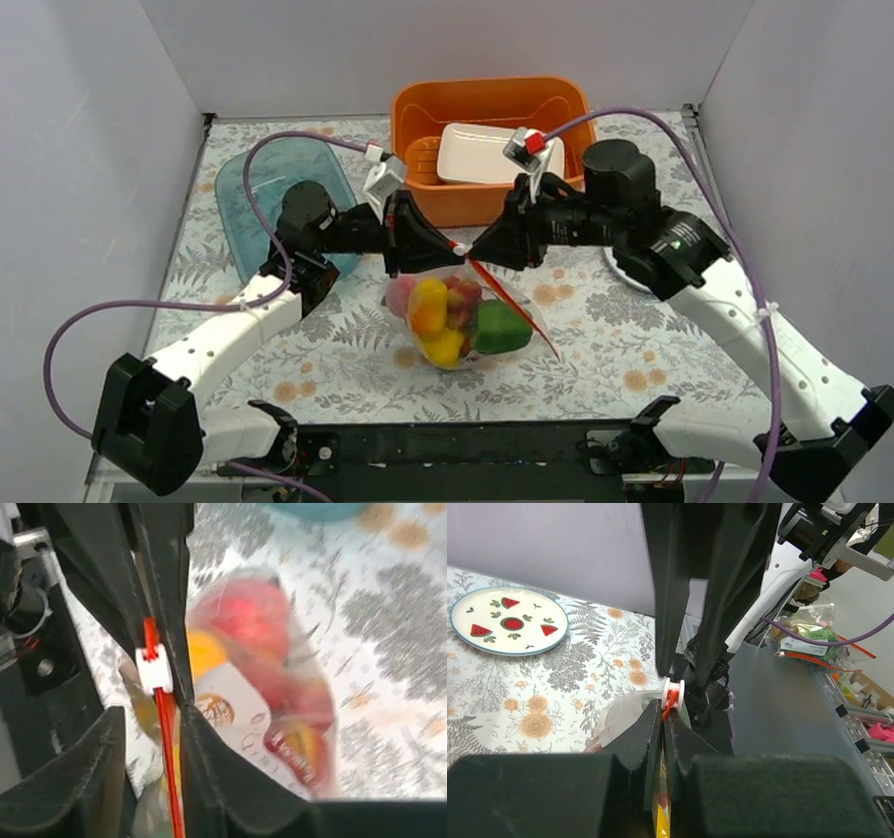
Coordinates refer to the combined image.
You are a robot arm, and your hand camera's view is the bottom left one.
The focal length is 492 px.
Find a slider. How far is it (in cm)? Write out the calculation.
Location: (151, 669)
Edge pixels: (138, 674), (170, 667)
Span in pixels = sqrt((170 - 138)**2 + (674 - 667)**2) = 33 px
Actual span ~ 1.1 cm
Depth = focal length * actual span / span in pixels = 492 * 1.1 / 33 = 16.4 cm
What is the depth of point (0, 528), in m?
0.687
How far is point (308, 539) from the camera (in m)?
0.501
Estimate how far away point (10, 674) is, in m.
0.595
